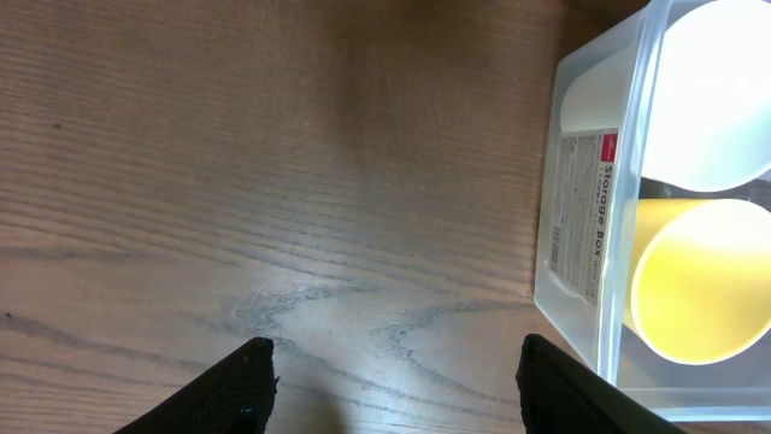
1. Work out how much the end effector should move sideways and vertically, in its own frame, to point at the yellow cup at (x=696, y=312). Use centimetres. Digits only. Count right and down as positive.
(15.8, 5.8)
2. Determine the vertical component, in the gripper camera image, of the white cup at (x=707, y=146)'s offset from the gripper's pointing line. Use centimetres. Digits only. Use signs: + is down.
-2.5
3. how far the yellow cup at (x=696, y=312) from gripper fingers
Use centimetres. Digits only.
18.9
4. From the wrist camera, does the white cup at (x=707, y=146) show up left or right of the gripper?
right
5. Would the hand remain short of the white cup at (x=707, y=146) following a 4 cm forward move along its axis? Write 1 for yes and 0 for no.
1
